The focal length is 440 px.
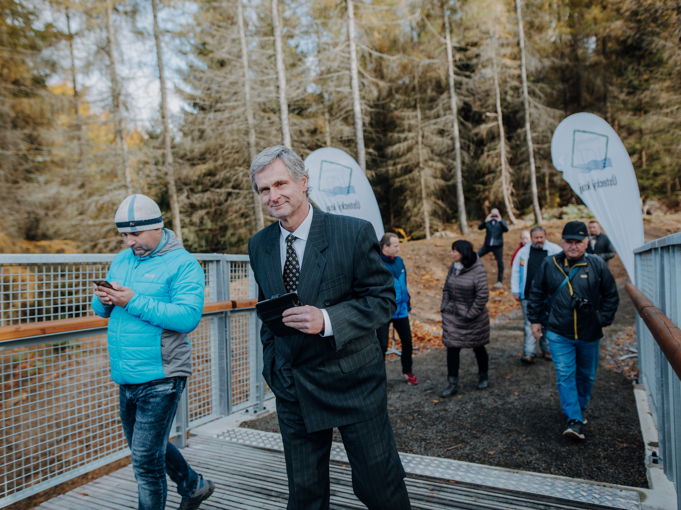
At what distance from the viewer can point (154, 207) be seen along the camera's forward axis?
2.58 m

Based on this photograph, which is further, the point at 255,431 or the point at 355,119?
the point at 355,119

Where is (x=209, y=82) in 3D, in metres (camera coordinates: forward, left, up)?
(16.97, 5.10, 6.73)

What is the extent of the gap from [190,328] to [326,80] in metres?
16.8

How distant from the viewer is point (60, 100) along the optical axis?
9.60m

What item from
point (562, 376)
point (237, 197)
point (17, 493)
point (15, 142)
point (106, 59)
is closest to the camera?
point (17, 493)

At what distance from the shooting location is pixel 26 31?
8.72 metres

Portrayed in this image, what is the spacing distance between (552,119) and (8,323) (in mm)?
22493

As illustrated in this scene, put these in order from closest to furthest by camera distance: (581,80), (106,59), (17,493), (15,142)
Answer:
1. (17,493)
2. (15,142)
3. (106,59)
4. (581,80)

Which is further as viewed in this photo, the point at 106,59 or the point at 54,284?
the point at 106,59

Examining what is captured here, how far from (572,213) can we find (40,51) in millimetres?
19600

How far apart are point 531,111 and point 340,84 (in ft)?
30.7

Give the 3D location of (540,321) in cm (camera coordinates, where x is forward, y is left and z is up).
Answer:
(469, -213, -71)

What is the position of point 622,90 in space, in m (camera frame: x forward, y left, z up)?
(21.14, -13.46, 7.85)

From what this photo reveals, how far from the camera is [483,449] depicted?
4077 millimetres

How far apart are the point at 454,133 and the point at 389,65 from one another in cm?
480

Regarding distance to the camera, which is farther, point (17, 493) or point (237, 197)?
point (237, 197)

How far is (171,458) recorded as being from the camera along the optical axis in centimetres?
275

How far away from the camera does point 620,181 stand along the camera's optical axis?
6.09 m

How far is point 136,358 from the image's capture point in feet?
8.05

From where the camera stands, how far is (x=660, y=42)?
18.5 meters

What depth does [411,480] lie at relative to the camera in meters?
3.32

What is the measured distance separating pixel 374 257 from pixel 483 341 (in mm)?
4051
